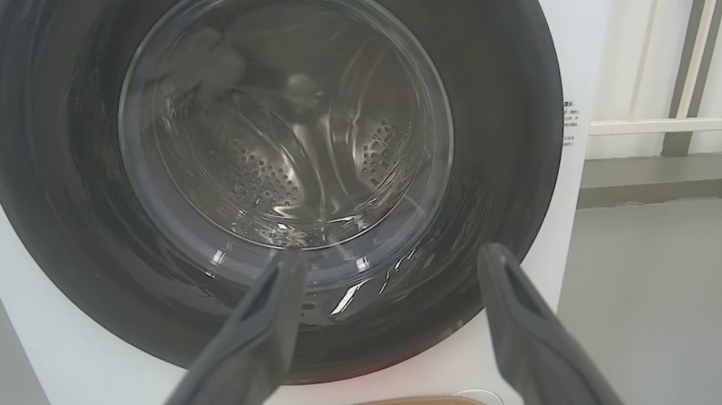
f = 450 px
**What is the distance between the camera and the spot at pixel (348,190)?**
47.3 centimeters

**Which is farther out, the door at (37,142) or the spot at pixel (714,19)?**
The spot at pixel (714,19)

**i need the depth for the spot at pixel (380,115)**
42.6 centimeters

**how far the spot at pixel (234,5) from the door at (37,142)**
19.0 centimeters

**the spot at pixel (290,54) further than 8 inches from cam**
Yes

